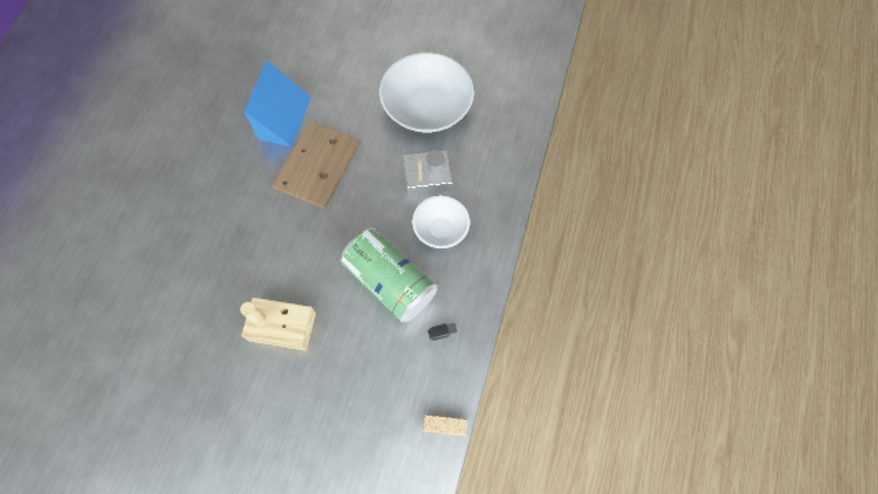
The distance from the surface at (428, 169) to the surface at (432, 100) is 13.6 cm.
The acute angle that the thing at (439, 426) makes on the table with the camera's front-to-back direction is 87°.
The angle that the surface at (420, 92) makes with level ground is 0°.
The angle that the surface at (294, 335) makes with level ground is 1°.
